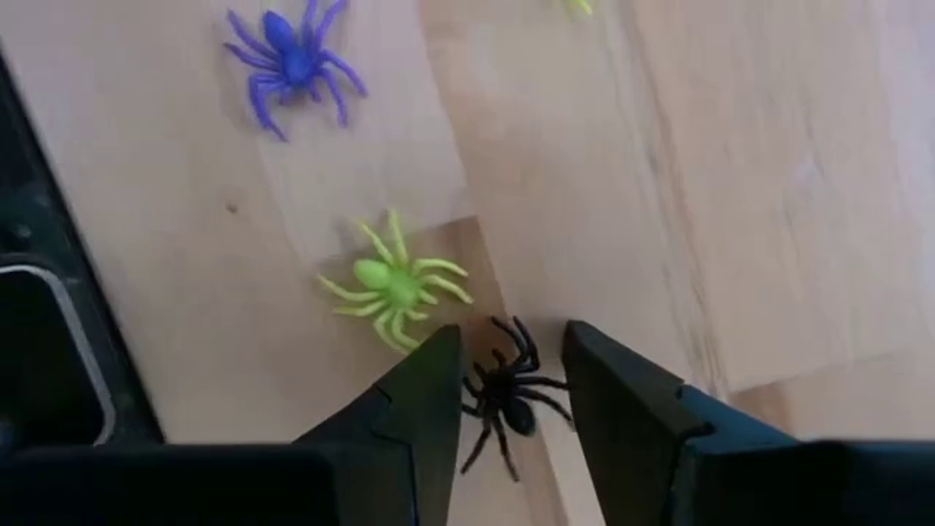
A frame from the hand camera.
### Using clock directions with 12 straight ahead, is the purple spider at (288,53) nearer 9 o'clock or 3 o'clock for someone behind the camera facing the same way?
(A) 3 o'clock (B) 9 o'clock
B

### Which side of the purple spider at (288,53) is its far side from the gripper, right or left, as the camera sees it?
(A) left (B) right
A

